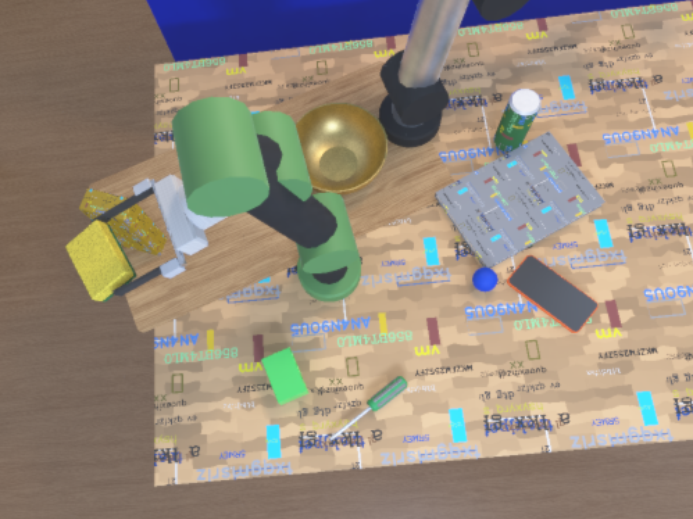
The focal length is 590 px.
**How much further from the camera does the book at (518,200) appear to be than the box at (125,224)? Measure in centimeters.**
14.6

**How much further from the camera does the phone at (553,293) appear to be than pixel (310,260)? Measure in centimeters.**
19.8

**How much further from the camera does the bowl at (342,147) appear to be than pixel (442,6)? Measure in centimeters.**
30.3

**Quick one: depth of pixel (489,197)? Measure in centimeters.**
110.1

